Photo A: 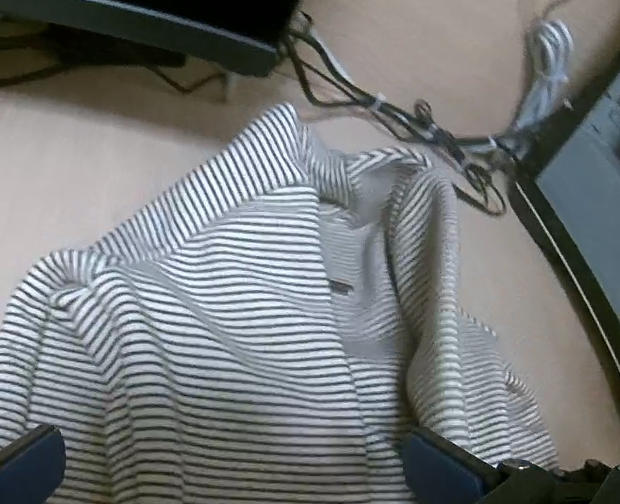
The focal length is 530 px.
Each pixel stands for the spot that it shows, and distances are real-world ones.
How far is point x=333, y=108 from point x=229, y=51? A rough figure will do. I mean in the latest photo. 0.25 metres
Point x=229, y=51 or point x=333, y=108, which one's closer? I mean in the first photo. point x=229, y=51
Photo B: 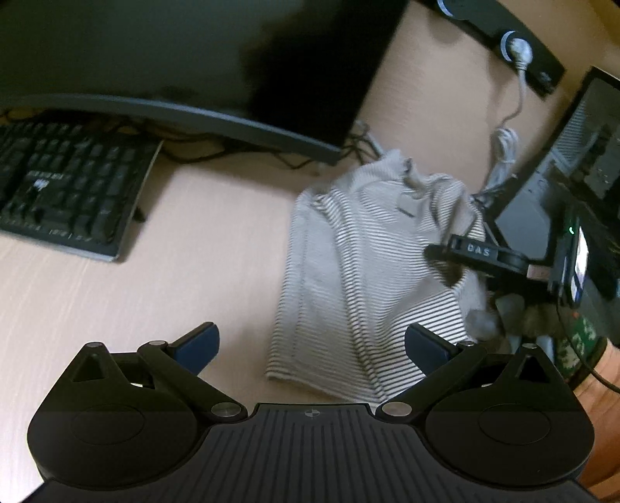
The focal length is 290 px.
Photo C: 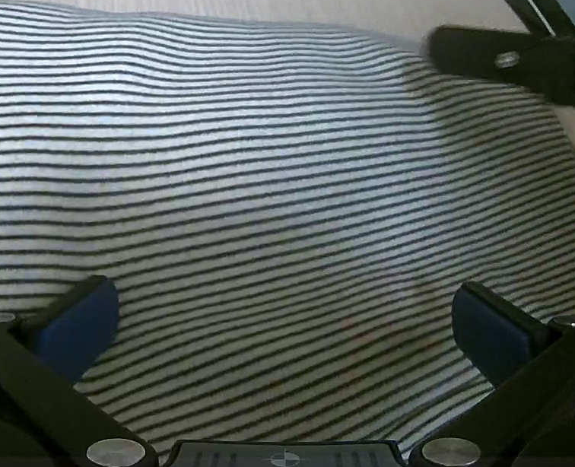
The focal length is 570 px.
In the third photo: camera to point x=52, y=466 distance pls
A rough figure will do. 0.06 metres
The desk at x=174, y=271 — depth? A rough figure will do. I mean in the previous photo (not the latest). 0.22 metres
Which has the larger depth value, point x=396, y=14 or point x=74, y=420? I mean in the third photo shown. point x=396, y=14
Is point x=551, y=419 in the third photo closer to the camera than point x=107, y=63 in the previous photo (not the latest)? yes
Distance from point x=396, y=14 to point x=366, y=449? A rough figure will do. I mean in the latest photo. 0.32 metres
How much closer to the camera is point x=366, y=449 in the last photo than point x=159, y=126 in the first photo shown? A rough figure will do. 0.28 metres
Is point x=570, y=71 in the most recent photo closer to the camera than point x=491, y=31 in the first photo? yes
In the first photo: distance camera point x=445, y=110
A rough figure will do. 0.56 metres
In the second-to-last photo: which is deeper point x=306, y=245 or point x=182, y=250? point x=306, y=245
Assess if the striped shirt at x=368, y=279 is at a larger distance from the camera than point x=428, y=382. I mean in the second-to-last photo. yes
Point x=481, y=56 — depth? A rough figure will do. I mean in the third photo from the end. 0.52 metres
